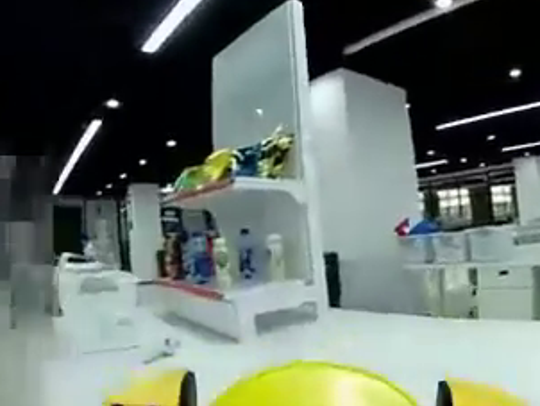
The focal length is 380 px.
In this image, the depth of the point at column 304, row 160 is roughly 4.6 feet.
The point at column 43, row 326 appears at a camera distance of 4.5 feet.
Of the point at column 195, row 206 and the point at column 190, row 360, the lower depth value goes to the point at column 190, row 360.
